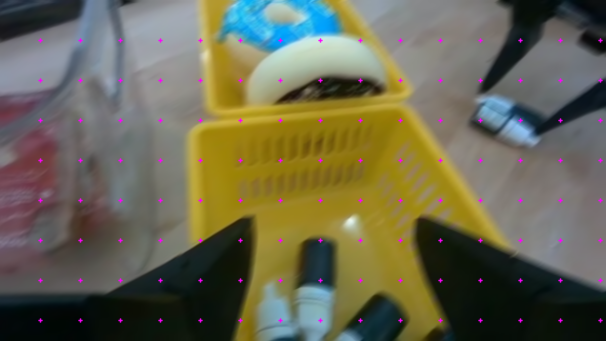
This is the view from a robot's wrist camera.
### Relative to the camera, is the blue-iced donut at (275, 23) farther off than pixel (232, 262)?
Yes

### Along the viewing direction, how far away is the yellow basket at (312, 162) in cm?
17.1 cm

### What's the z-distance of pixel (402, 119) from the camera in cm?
16.1 cm

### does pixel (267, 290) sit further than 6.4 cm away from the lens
Yes

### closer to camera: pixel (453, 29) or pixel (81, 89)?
Pixel (81, 89)

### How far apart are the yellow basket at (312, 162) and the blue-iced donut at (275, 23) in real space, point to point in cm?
9.7 cm

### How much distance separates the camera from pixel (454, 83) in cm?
28.2 cm

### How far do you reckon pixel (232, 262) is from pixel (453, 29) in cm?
38.2 cm

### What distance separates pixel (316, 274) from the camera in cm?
14.1 cm

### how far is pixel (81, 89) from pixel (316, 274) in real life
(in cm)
11.3 cm

